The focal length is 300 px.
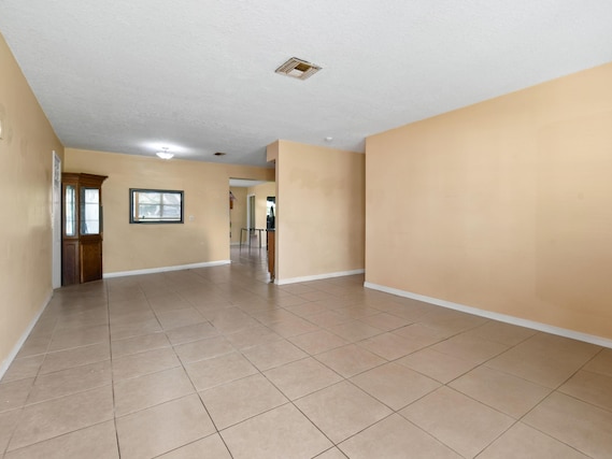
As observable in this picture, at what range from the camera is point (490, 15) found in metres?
2.08

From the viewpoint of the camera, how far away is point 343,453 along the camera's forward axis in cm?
159

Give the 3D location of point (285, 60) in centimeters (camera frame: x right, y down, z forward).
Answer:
(-18, -151, 273)

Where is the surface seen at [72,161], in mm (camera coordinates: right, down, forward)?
(-4630, -1351, 6245)

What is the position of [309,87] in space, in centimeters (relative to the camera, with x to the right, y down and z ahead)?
(4, -154, 329)

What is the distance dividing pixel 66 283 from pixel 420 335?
6125mm

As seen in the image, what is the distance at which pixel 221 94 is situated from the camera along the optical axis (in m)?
3.49

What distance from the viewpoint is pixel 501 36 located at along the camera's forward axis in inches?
90.5

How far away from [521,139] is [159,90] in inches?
160

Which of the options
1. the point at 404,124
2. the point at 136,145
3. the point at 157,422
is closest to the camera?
the point at 157,422

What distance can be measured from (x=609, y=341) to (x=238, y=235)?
12.1m

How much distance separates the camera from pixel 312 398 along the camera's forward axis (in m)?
2.08

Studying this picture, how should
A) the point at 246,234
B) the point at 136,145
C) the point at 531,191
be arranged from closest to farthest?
the point at 531,191, the point at 136,145, the point at 246,234

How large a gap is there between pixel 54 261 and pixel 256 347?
450 cm

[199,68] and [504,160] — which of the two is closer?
[199,68]

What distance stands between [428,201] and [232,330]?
3129 millimetres

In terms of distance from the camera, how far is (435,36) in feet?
7.62

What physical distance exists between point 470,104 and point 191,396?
14.0 feet

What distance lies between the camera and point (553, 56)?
8.47 ft

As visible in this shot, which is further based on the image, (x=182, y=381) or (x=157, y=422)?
(x=182, y=381)

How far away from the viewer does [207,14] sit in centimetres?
215

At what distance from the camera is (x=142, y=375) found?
244 cm
